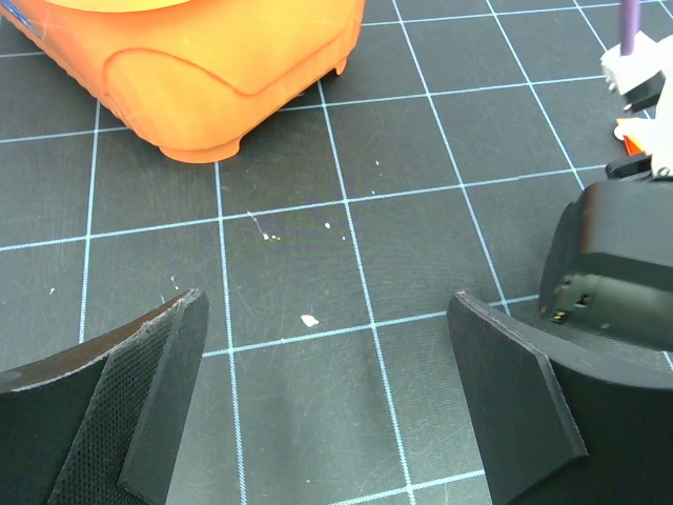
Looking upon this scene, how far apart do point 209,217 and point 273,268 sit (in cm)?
7.0

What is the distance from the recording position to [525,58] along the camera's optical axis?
1.420 feet

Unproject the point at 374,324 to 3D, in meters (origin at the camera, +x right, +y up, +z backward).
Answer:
(0.027, -0.051, -0.305)

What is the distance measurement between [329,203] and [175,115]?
0.134 meters

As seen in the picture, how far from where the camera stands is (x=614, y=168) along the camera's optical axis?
25.2 cm

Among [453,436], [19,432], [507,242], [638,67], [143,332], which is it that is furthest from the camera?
[507,242]

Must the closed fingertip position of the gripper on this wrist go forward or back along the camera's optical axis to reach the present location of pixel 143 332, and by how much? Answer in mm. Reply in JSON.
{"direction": "back", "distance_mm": 45}

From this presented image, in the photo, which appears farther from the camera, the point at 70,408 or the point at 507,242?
the point at 507,242

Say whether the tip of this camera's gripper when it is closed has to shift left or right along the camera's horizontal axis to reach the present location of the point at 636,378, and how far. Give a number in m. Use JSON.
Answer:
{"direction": "right", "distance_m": 0.056}

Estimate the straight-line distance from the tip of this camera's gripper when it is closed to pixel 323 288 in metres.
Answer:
0.166

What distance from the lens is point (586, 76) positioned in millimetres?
426

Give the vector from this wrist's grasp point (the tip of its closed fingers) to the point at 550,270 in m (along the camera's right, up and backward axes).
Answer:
(0.100, 0.011, -0.036)

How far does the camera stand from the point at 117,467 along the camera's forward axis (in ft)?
0.286

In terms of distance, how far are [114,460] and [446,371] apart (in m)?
0.245

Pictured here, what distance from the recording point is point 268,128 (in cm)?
37.7

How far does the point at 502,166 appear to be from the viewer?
0.371 meters

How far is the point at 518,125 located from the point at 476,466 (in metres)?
0.302

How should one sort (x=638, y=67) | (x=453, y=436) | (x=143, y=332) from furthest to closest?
(x=453, y=436), (x=638, y=67), (x=143, y=332)

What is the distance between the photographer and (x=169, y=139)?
31.6 cm

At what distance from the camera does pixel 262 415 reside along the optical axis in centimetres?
27.5

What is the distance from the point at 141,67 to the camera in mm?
251

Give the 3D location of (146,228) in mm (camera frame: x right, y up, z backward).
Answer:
(-153, 21, -329)

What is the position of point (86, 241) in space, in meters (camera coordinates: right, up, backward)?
(-0.197, 0.010, -0.322)

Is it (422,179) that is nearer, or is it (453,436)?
(453,436)

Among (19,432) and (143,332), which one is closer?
(19,432)

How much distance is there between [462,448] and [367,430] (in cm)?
6.4

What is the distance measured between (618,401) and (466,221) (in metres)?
0.295
